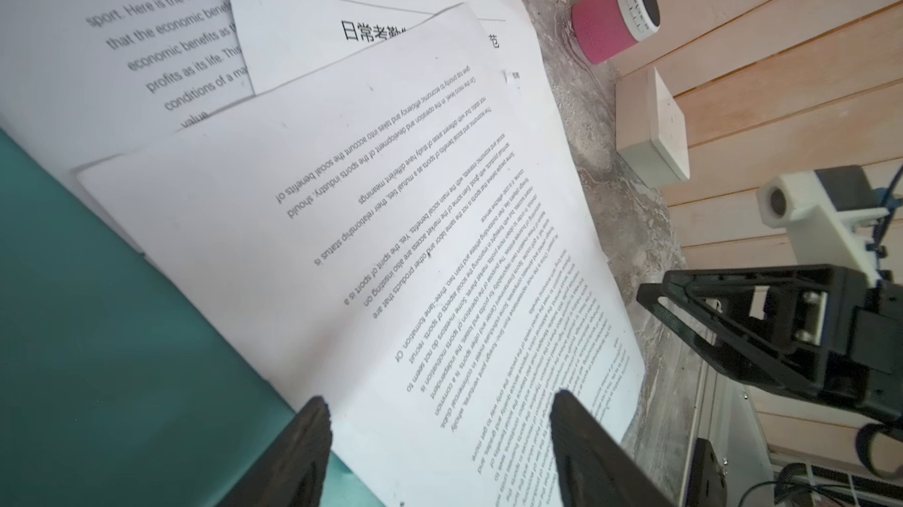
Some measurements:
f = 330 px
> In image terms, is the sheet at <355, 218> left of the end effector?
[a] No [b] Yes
[b]
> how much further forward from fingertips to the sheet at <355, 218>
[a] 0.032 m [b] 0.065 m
[b]
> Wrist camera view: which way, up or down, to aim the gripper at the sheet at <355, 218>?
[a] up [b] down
[a]
